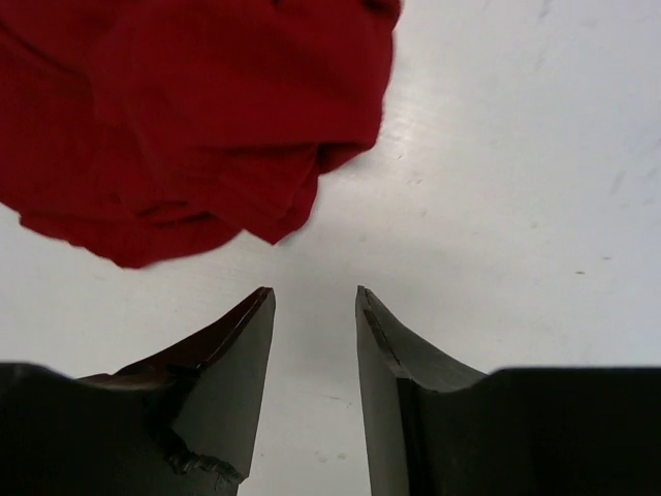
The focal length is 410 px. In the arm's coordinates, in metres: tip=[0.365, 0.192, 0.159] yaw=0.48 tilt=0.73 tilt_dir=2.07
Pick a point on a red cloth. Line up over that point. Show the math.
Red cloth: pixel (168, 126)
Spot straight below the gripper: (325, 245)
Gap right in the picture ≈ -0.072 m
Gap up in the picture ≈ 0.069 m
Picture right, in the arm's axes = (cos(yaw), sin(yaw)) = (cos(0.48), sin(0.48)) = (0.887, 0.462)
Picture up, in the arm's axes = (-sin(yaw), cos(yaw)) = (-0.462, 0.887)
Move = gap right * picture right + gap up * picture up = -0.072 * (0.887, 0.462) + 0.069 * (-0.462, 0.887) = (-0.096, 0.028) m
Target = tip + move = (0.365, 0.192) + (-0.096, 0.028) = (0.269, 0.220) m
Length of the move = sqrt((-0.096)^2 + 0.028^2) = 0.100 m
Already lined up (within 0.02 m)? 0.100 >= 0.02, so no
